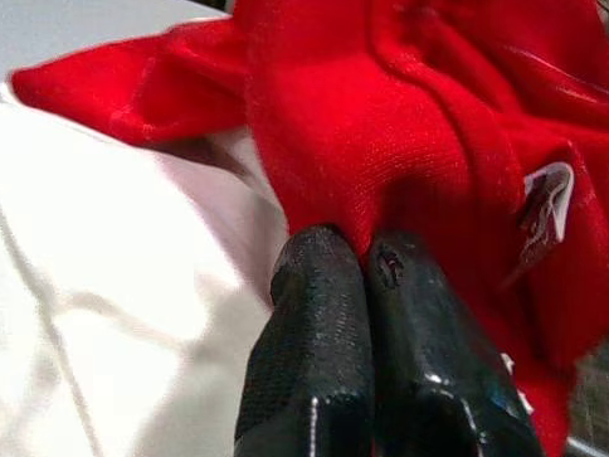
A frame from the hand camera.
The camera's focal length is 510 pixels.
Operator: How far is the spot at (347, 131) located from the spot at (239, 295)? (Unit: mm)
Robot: 64 mm.
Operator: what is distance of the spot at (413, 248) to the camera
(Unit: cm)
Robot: 8.1 cm.
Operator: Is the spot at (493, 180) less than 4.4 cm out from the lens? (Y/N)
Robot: N.
